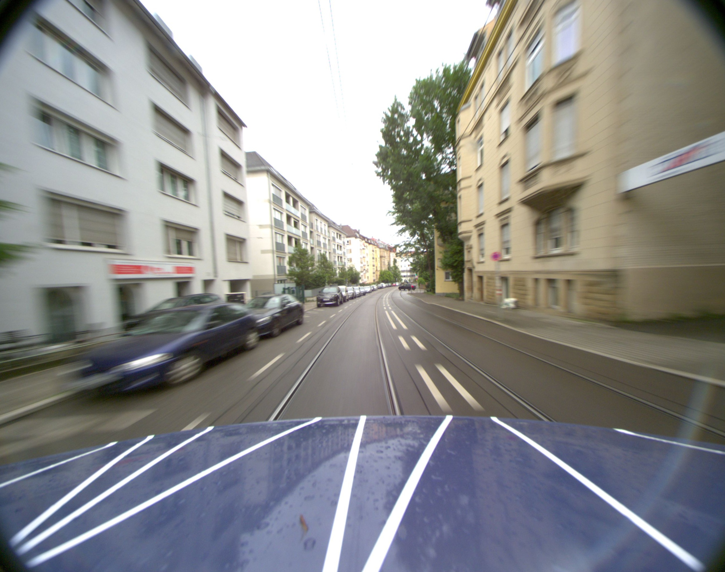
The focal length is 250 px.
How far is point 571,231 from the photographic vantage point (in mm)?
10268

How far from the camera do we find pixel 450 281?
3456cm

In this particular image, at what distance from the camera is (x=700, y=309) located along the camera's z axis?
8.29 metres

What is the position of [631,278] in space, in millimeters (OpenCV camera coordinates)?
(8700, -352, 8286)

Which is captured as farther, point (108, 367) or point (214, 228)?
point (214, 228)

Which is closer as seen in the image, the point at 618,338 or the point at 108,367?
the point at 108,367

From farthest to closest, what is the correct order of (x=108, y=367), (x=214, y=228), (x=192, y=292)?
(x=214, y=228)
(x=192, y=292)
(x=108, y=367)

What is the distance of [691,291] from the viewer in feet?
27.1

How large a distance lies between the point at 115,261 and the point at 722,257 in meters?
21.9

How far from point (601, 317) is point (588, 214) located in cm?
372

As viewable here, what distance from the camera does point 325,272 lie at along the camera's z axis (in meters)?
37.2

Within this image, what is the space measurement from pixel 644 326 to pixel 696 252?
9.61 ft

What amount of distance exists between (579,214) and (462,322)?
6.06 meters

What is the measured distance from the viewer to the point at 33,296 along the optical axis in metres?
7.85

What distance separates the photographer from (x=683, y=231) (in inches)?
324

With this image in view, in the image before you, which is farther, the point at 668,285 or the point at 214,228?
the point at 214,228

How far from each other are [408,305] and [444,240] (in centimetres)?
1119

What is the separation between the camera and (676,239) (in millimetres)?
8251

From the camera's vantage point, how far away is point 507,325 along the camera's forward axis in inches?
401

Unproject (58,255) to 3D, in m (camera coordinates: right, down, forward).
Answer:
(-10.21, -1.11, 8.50)

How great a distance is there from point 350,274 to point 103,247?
52.9m

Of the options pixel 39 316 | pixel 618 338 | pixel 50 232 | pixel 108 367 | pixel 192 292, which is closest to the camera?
pixel 108 367

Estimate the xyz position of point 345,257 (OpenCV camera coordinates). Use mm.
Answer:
(-5156, -8497, 69650)
